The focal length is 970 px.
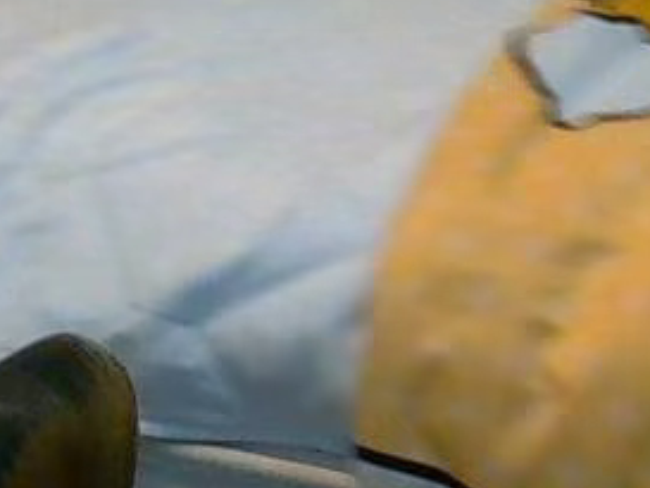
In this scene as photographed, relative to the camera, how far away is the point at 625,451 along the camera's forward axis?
331 millimetres

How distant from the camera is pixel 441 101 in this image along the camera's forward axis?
48.0 centimetres

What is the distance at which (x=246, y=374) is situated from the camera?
1.295 feet

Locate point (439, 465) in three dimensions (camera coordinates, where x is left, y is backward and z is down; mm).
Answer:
(-44, -361, 85)

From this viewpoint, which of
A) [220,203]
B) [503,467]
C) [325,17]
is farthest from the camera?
[325,17]

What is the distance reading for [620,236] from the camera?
365 mm

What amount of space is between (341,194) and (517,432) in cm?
13.8

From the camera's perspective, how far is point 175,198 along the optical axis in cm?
44.1

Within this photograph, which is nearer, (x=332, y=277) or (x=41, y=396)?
(x=41, y=396)

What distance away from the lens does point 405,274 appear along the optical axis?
38.1cm

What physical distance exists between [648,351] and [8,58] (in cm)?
42.2

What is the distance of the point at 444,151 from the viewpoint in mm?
431

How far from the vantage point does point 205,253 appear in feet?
1.367

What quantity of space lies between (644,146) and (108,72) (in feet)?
0.996

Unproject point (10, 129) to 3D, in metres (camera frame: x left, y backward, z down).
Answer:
(0.163, -0.514, -0.059)

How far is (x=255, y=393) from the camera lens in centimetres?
39.4

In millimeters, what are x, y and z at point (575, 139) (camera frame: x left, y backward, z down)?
(-108, -415, -45)

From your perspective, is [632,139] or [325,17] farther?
[325,17]

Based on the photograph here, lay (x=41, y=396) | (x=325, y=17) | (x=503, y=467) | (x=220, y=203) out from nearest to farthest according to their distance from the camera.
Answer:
(x=41, y=396), (x=503, y=467), (x=220, y=203), (x=325, y=17)

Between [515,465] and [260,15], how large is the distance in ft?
1.220

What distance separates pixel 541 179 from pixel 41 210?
0.756 feet

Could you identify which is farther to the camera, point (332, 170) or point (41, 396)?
point (332, 170)

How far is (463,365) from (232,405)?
102 millimetres
